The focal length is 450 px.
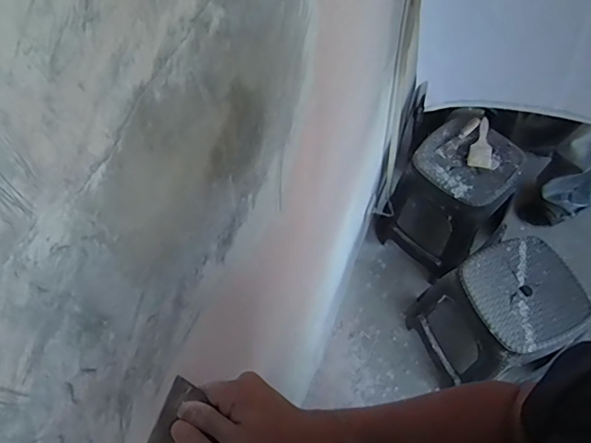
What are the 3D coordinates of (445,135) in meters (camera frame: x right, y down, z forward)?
(0.470, -0.268, 1.407)

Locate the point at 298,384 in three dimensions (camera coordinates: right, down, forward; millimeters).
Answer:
(9, 482, 1331)

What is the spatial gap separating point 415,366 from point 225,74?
1.46 metres

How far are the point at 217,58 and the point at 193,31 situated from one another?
3.8 cm

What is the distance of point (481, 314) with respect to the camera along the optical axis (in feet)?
3.76

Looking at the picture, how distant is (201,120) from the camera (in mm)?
310

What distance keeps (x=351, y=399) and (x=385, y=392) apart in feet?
0.39

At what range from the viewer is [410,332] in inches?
62.91

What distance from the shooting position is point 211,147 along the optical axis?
336 millimetres

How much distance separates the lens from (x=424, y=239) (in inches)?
62.82

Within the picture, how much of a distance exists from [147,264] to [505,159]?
130.3 centimetres

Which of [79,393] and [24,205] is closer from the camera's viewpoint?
[24,205]

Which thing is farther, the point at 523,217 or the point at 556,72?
the point at 523,217

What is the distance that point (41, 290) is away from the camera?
0.707 ft

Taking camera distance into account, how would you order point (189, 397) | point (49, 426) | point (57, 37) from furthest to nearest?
point (189, 397) > point (49, 426) > point (57, 37)

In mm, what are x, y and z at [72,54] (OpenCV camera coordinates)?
(-94, -71, 190)

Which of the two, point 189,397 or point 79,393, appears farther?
point 189,397

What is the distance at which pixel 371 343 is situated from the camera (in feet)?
5.17

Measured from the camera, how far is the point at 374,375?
1525mm

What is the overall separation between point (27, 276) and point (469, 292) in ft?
3.72

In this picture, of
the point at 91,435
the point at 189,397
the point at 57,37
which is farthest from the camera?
the point at 189,397

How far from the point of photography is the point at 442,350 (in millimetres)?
1438

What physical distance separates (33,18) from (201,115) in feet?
0.47
